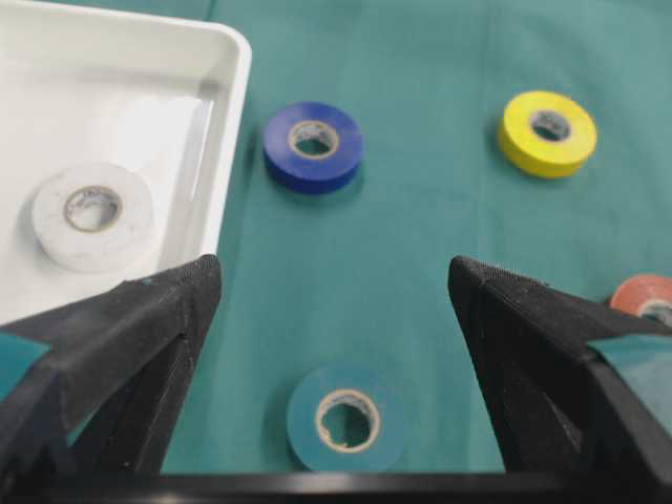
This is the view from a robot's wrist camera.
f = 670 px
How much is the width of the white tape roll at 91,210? The breadth of the white tape roll at 91,210 is about 7.4 cm.
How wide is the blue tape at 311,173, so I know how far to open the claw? Side to side, the width of the blue tape at 311,173 is about 7.3 cm.
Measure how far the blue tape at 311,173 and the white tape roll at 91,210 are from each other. The distance separating the blue tape at 311,173 and the white tape roll at 91,210 is roughly 15.3 cm.
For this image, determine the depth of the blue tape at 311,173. The blue tape at 311,173 appears at a camera distance of 47.6 cm.
